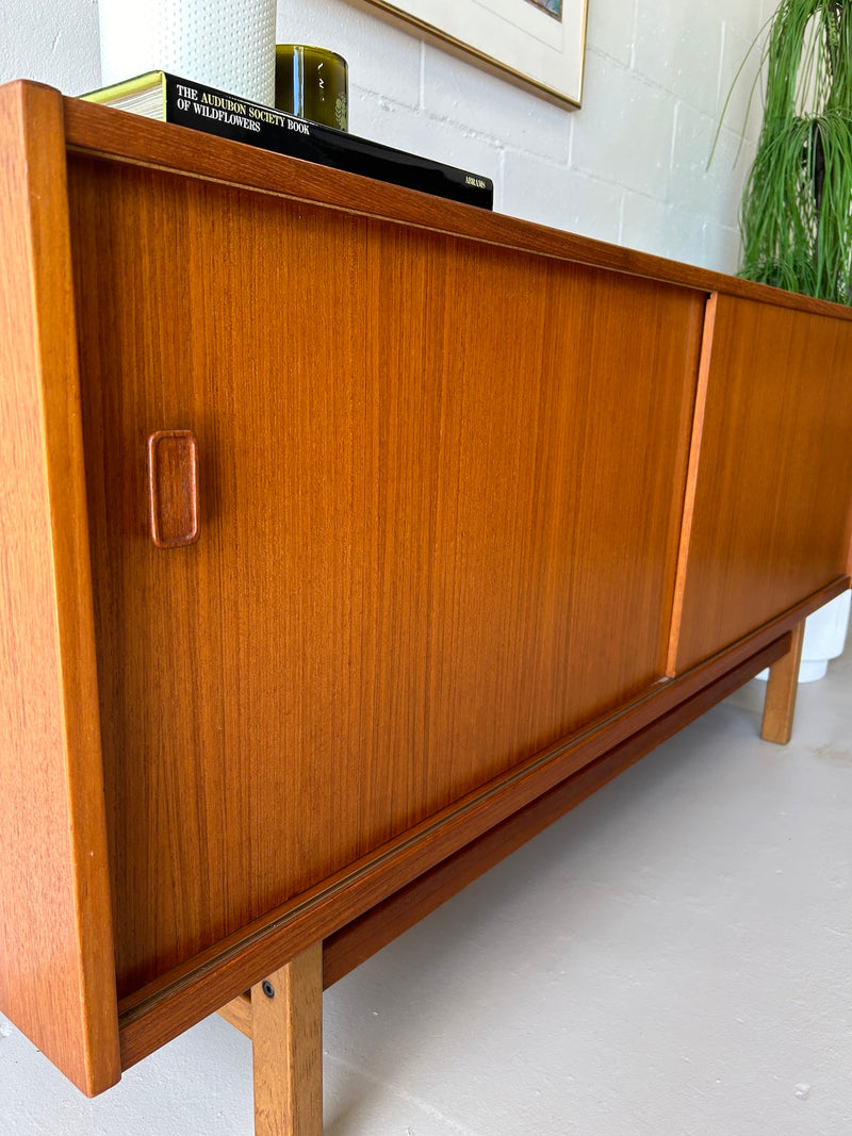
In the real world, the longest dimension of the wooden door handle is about 7.3 cm.
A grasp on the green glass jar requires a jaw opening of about 8.9 cm.
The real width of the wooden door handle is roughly 3.0 cm.
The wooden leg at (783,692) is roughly 4.8 cm across.
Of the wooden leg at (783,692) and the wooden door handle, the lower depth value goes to the wooden door handle.
